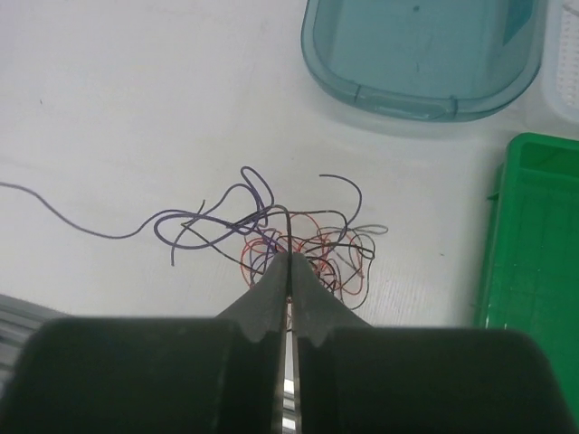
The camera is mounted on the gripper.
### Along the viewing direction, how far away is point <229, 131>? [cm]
48.0 centimetres

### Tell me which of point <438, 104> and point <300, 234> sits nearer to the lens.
point <438, 104>

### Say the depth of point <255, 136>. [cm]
47.5 centimetres

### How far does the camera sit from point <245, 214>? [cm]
45.3 centimetres

